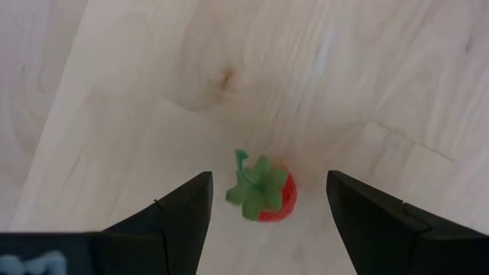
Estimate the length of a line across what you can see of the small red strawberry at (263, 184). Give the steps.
True size ≈ 3.0 cm
Edge pixels: (255, 220), (270, 159)
Size in the image = sqrt((270 - 255)^2 + (220 - 159)^2) = 63 px
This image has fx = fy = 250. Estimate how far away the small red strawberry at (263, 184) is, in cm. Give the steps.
Depth = focal length * true size / size in the image = 250 * 3.0 / 63 = 11.9 cm
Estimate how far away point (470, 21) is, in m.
0.108
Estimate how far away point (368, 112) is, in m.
0.116
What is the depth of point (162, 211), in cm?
6.8
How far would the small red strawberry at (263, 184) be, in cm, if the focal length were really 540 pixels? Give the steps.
Depth = focal length * true size / size in the image = 540 * 3.0 / 63 = 25.7 cm
